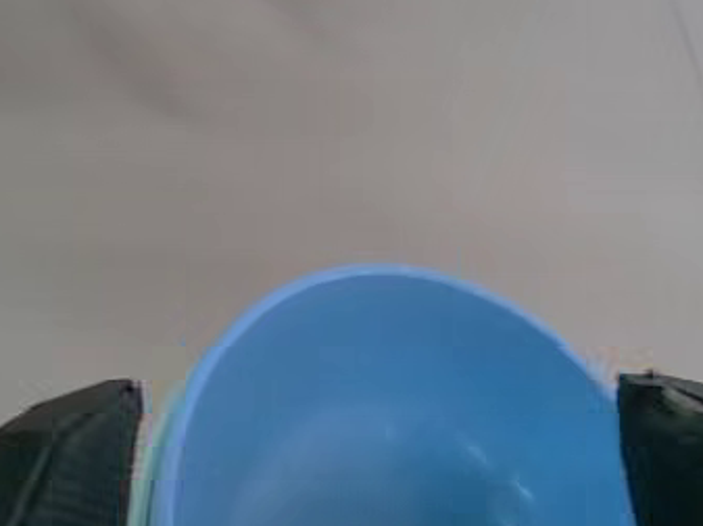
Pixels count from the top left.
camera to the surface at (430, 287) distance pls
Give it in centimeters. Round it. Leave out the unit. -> 18
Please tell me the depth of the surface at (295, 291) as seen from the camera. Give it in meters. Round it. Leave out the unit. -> 0.16
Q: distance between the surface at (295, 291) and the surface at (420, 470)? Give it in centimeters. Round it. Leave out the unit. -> 6
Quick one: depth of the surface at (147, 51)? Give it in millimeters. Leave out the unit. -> 315
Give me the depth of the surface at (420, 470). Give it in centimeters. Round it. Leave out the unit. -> 20
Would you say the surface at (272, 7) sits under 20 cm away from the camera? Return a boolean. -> false
